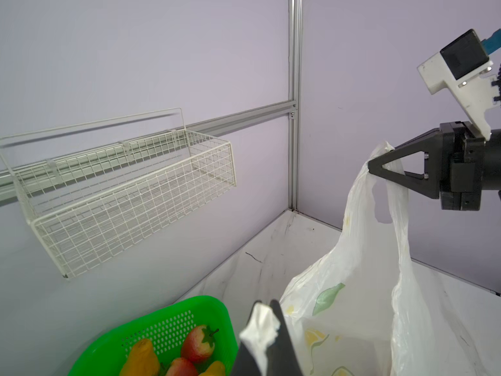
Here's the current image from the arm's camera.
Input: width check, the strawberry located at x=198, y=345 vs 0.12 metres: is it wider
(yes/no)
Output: no
